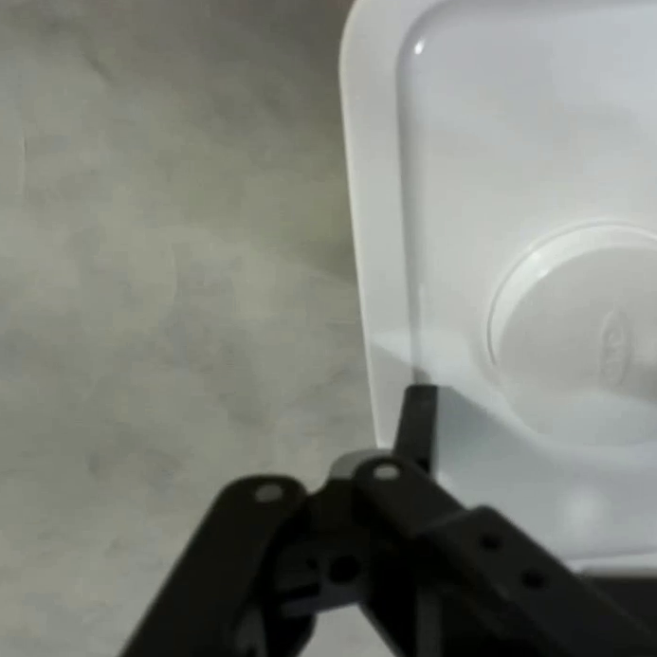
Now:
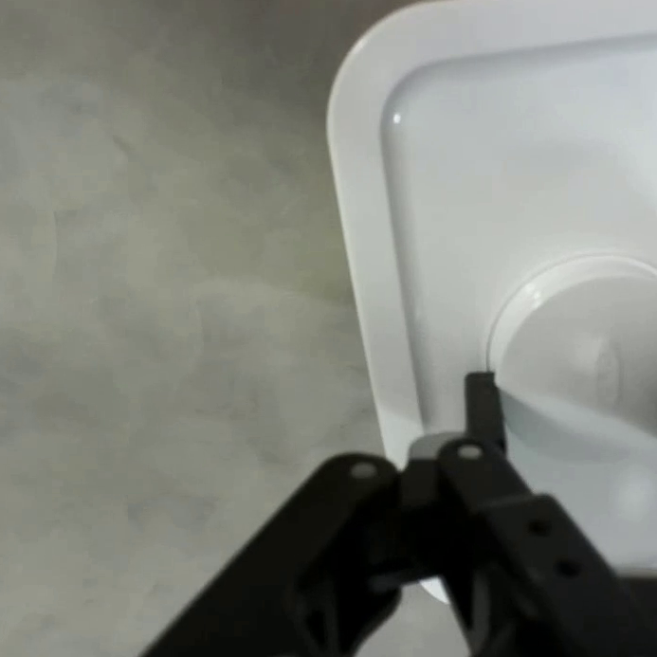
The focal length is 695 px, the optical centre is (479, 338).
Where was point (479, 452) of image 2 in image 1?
on the gripper
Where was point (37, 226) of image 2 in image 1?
[5, 151]
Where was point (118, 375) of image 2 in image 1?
[85, 319]
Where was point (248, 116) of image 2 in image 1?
[237, 48]
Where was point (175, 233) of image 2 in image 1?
[153, 170]
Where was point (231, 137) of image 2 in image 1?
[218, 71]
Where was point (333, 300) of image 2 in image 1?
[316, 253]
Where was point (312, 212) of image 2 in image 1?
[299, 158]
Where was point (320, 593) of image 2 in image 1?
on the gripper
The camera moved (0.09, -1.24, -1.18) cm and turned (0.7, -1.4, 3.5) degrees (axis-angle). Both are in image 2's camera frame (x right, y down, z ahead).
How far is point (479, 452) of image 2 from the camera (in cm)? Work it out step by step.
Match in image 1: it moves with the camera, so can't triangulate
Depth ~ 12.4 cm
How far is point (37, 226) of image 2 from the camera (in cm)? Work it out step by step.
Match in image 1: (5, 151)
Lens distortion: small
With the camera's turn undone = (5, 151) rotated by (-0.7, 1.4, -3.5) degrees = (21, 191)
Shift in y = 191 - 226 = -35 px
Pixels from centre = 191 - 338 = -147 px
Depth = (focal length * move down - pixels from centre * move ahead) / shift = (695 * (-1.24) - (-147) * (-1.18)) / (-35) = (-861.8 - 173.46) / (-35) = -1035.26 / (-35) = 29.6 cm
